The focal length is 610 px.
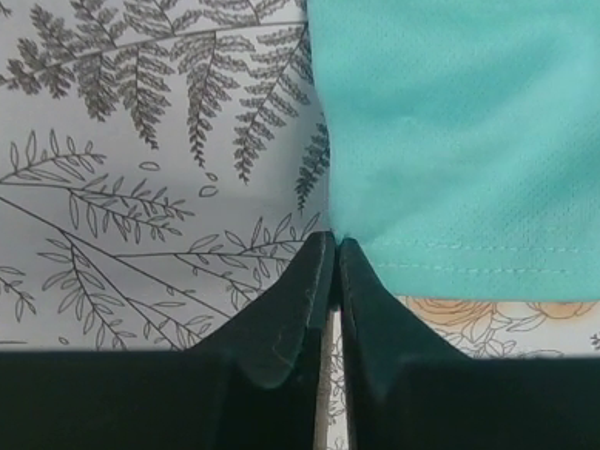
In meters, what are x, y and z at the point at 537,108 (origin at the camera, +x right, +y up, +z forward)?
(0.066, 0.032, 0.163)

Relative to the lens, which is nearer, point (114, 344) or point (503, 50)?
point (503, 50)

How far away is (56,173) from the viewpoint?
6.31 inches

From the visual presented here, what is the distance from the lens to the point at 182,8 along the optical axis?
14.7 cm

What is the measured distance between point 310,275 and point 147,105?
7.1cm

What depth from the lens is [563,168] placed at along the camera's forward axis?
0.557 feet

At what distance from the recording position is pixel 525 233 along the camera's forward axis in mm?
179

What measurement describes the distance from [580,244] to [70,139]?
0.150 m

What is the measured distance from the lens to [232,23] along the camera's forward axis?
0.491ft

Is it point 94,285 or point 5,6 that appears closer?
point 5,6

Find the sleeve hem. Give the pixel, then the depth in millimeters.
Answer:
[551, 275], 186 millimeters

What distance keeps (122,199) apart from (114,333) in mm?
42

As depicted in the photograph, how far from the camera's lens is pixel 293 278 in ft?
0.370

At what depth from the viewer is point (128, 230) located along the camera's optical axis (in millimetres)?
169

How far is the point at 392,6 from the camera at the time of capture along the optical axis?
0.151 meters

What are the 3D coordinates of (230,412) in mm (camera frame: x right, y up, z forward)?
(-4, -11, 37)

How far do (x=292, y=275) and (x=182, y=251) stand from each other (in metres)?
0.067

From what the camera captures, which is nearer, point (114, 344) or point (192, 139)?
point (192, 139)
